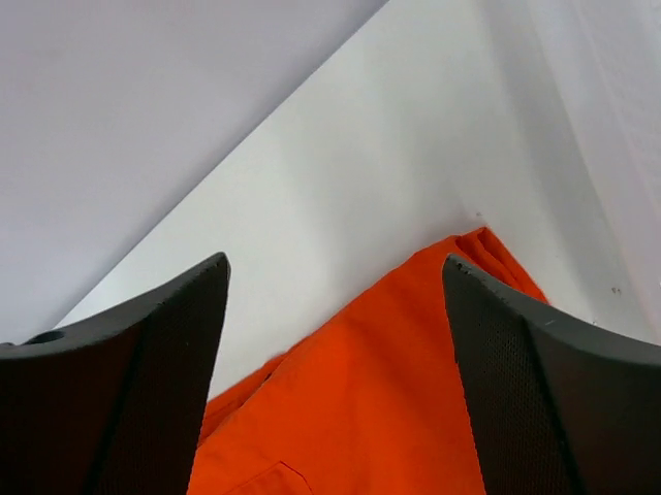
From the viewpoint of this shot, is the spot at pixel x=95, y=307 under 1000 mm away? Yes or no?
Yes
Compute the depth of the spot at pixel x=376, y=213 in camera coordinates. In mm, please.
It's about 313 mm away.
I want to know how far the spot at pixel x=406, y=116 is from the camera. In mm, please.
That's 301 mm.
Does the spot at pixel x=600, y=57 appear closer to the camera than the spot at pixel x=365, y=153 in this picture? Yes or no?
Yes
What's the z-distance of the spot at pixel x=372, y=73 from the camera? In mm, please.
The spot at pixel x=372, y=73 sits about 317 mm away.
